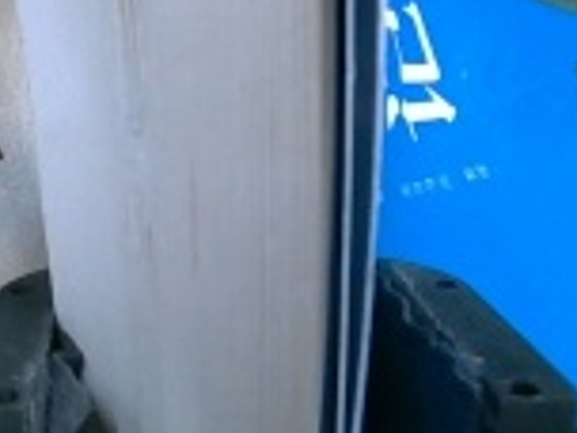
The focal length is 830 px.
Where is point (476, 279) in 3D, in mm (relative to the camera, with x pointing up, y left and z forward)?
(-14, -41, 191)

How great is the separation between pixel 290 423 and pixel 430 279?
28 millimetres

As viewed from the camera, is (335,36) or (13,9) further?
(13,9)

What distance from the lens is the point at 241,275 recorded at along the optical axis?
3.24 inches

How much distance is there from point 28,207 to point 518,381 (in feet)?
0.340

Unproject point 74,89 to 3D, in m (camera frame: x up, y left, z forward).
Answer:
(0.014, 0.023, 0.088)

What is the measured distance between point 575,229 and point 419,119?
0.046 m

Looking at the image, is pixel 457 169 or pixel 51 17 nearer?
pixel 51 17

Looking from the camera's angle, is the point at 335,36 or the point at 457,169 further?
the point at 457,169

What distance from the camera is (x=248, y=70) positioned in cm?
8.0

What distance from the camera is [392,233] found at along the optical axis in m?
0.189

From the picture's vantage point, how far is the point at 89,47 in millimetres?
86

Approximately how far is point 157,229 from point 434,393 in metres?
0.033

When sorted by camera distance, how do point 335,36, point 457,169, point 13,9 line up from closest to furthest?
point 335,36, point 13,9, point 457,169

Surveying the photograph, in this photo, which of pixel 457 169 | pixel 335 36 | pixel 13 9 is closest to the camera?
pixel 335 36

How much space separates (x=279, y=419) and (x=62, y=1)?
0.049 meters

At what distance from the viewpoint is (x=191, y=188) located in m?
0.083

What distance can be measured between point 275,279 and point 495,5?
189 mm

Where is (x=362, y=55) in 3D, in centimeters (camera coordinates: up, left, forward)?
(1.5, -0.6, 8.0)

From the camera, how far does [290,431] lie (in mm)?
83

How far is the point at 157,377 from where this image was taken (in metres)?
0.086

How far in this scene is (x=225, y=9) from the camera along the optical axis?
0.261 ft

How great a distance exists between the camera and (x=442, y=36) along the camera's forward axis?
232mm
